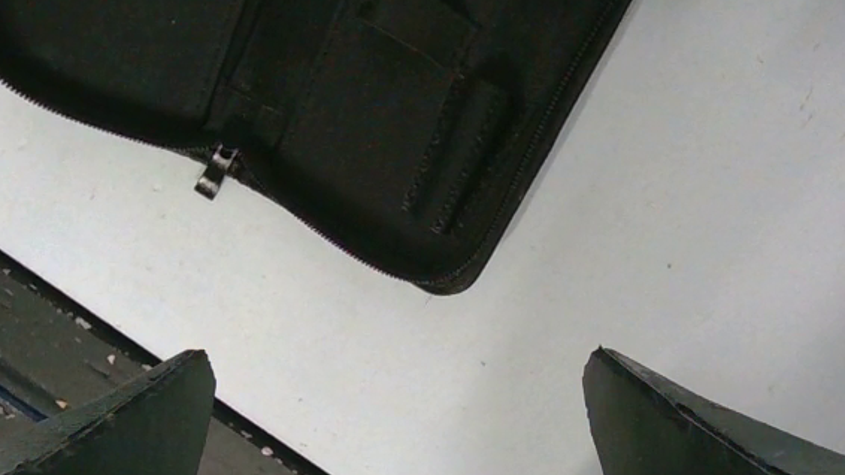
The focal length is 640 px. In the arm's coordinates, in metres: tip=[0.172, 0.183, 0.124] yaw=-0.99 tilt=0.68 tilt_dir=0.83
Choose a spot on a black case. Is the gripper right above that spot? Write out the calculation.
Black case: at (356, 61)
Spot straight below the gripper: (447, 279)
Gap right in the image ≈ -0.036 m
Gap up in the image ≈ 0.077 m
Image right, in the arm's axes = (cos(yaw), sin(yaw)) = (cos(-0.99), sin(-0.99)) = (0.549, -0.836)
Image up, in the arm's axes = (-sin(yaw), cos(yaw)) = (0.836, 0.549)
Move = gap right × image right + gap up × image up = -0.036 × (0.549, -0.836) + 0.077 × (0.836, 0.549) = (0.045, 0.072) m
Target = tip + move = (0.172, 0.183) + (0.045, 0.072) = (0.217, 0.255) m
Distance to move = √(0.045² + 0.072²) = 0.085 m
Lined up (within 0.02 m)? 0.085 ≥ 0.02, so no
